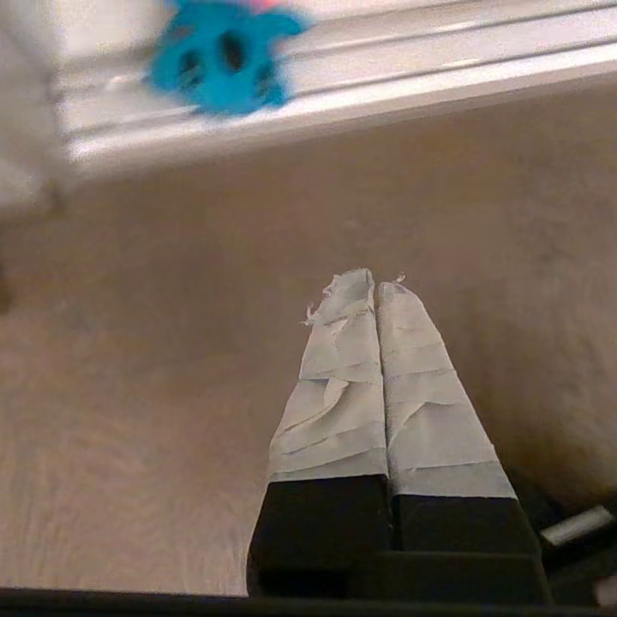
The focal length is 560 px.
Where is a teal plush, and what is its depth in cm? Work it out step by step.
Position in the image: (222, 56)
Edges: (161, 36), (279, 69)
Size in the image = √((279 − 161)² + (69 − 36)²) = 123 px
Actual size ≈ 10.7 cm
Depth = focal length × actual size ÷ size in the image = 560 × 10.7 ÷ 123 = 48.7 cm
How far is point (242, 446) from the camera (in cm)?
62.9
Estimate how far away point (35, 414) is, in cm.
57.3
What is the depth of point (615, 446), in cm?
74.0
